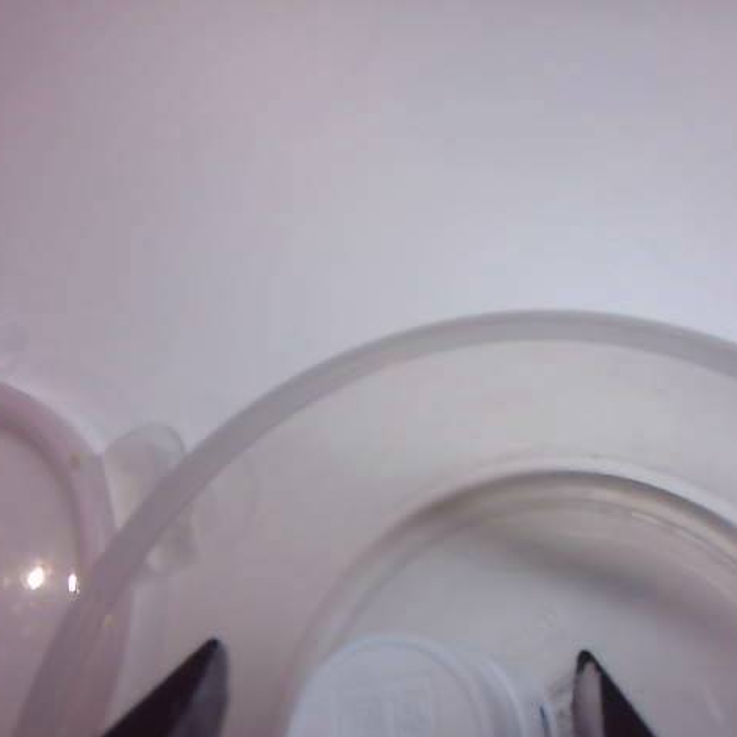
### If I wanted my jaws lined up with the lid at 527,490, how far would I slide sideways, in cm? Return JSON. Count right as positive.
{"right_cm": 2.3}

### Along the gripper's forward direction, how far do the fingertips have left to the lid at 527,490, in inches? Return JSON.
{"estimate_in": 2.9}

